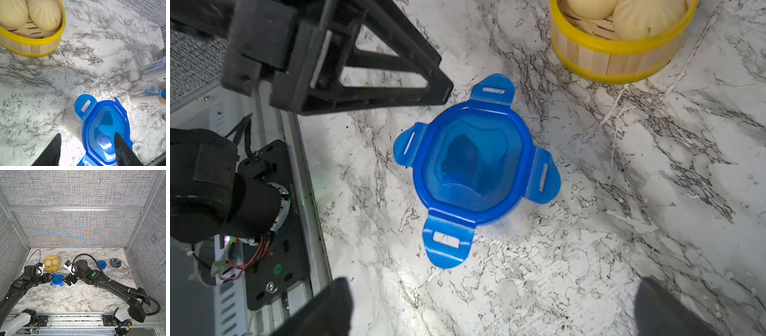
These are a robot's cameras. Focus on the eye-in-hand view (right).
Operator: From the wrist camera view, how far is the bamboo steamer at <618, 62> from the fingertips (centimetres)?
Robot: 30.4 cm
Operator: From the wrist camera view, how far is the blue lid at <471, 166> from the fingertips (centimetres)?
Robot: 11.1 cm
